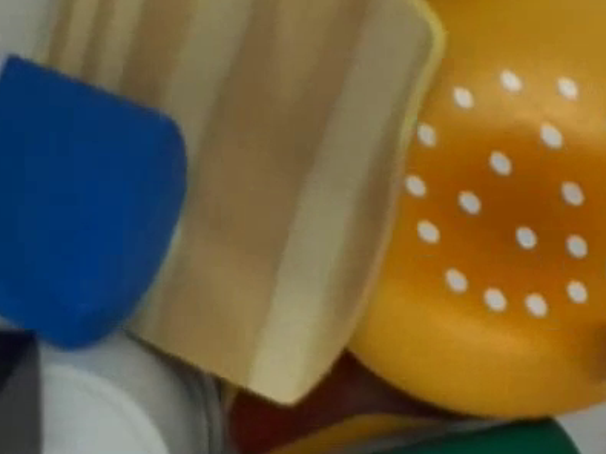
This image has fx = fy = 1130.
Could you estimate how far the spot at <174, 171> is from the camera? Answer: 0.160 m
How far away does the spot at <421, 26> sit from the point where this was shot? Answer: 0.164 m
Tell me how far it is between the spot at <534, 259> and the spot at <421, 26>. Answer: 0.038 m
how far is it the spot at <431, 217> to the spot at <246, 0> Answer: 0.042 m
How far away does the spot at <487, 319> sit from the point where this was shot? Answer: 0.174 m
